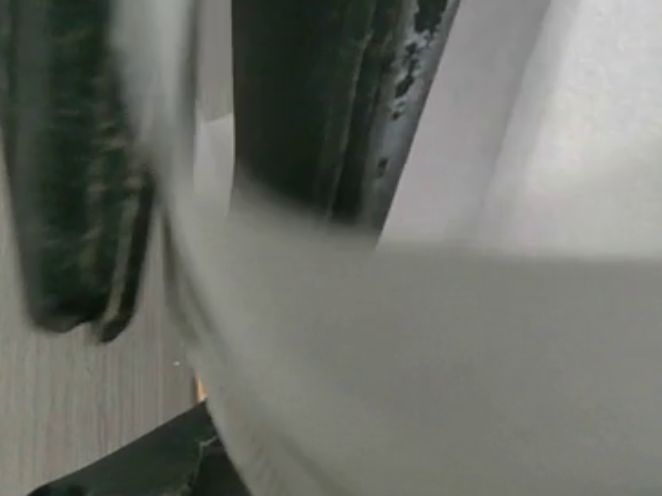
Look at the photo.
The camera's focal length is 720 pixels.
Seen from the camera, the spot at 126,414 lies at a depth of 493 mm.
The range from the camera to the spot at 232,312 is 75 mm.
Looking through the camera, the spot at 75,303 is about 69 mm away.
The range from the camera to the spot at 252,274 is 75 mm.
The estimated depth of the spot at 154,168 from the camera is 65 mm.
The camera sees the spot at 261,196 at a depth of 78 mm.
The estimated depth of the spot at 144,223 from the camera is 67 mm.
